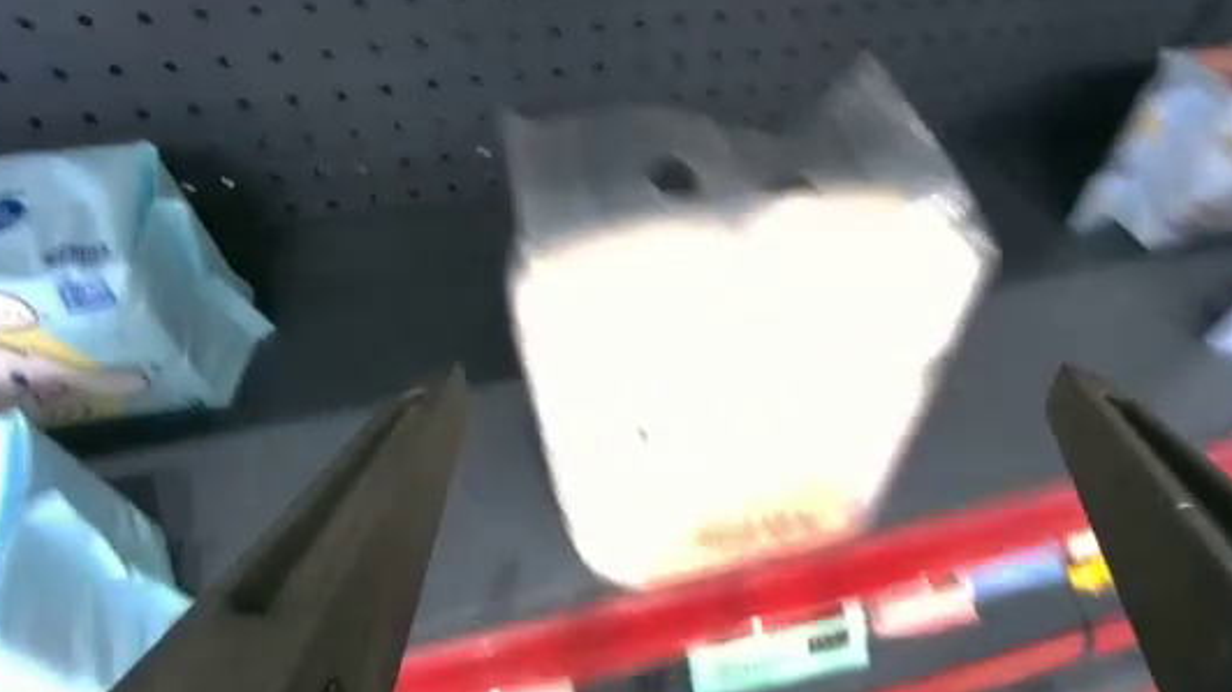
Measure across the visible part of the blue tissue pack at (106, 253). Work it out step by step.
Physical span ≈ 12.8 cm
Endpoints: (96, 148), (122, 416)
Apparent span = sqrt((122 - 96)^2 + (416 - 148)^2) = 269 px
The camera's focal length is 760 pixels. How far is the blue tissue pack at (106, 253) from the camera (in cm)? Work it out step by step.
Distance from the camera = focal length * physical span / apparent span = 760 * 12.8 / 269 = 36.2 cm
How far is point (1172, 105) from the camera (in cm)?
47.0
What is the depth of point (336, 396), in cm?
40.5
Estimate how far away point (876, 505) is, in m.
0.390
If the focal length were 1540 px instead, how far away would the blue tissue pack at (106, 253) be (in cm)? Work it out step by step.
Distance from the camera = focal length * physical span / apparent span = 1540 * 12.8 / 269 = 73.3 cm
